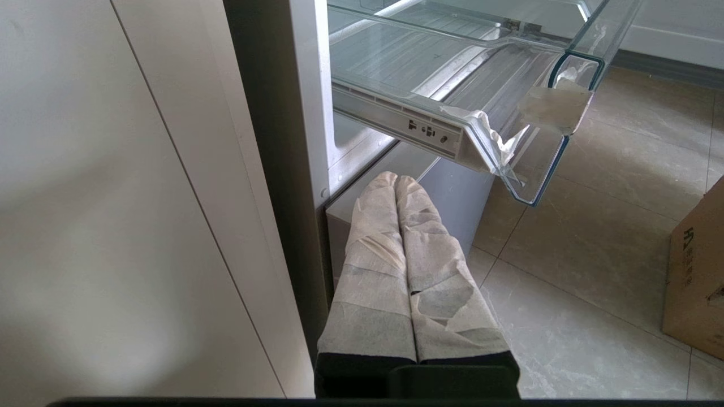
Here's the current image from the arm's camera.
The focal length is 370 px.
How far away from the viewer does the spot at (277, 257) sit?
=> 41 cm
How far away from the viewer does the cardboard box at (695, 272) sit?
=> 113 cm
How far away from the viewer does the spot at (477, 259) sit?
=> 135 cm
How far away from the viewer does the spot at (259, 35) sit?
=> 28 cm
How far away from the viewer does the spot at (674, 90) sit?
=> 206 cm
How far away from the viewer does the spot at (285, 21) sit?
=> 26 cm
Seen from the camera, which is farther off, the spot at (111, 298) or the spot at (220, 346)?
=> the spot at (220, 346)
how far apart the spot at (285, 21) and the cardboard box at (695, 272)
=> 142 cm
